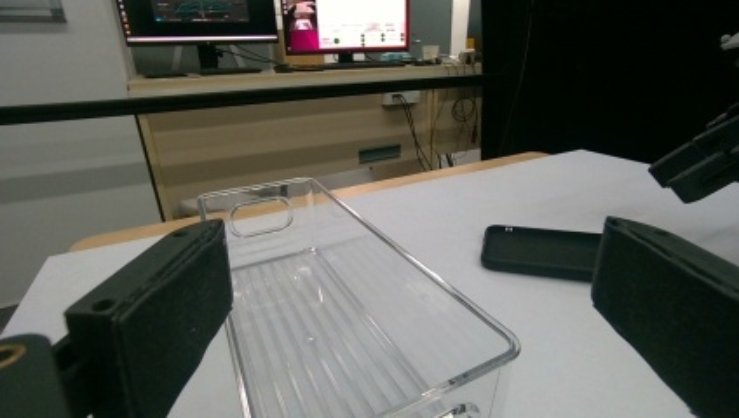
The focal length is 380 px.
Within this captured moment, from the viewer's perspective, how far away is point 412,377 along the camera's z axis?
0.725 ft

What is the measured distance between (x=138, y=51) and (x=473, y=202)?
198.1 cm

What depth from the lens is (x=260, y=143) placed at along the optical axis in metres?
1.477

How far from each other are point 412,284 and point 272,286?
15.4 cm

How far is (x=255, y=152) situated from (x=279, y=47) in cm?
67.6

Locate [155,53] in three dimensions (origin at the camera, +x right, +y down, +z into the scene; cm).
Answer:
(-105.6, -76.6, 184.6)

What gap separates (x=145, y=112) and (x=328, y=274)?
0.915m

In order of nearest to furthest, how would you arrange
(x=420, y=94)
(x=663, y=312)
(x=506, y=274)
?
(x=663, y=312)
(x=506, y=274)
(x=420, y=94)

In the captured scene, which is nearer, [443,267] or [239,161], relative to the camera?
[443,267]

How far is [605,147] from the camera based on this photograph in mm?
1438

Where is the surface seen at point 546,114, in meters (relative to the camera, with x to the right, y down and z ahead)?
(0.730, -0.393, 1.565)

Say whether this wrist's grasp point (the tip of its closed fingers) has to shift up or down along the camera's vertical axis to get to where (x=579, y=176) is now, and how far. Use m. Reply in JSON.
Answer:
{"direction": "up", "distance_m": 0.055}

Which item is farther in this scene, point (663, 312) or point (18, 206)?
point (18, 206)

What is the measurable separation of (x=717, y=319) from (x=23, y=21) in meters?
1.490

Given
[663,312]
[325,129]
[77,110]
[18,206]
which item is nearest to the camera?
[663,312]

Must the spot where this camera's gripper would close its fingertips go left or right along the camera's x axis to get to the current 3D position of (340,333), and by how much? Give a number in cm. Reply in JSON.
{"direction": "left", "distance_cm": 3.0}

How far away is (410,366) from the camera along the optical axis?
22.9cm

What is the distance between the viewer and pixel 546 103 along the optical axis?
1546 mm

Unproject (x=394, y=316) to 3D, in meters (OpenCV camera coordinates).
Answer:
(0.015, 0.068, 0.240)

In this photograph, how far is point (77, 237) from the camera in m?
1.258

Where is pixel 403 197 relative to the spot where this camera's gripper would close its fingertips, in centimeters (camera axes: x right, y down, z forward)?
(3.4, -2.2, 39.1)

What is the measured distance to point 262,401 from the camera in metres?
0.210

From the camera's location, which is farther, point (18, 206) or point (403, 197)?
point (18, 206)

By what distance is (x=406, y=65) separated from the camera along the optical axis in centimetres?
183.4

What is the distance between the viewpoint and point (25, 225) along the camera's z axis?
118.3cm

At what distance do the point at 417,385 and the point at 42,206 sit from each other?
144.8 cm

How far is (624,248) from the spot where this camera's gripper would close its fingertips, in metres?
0.056
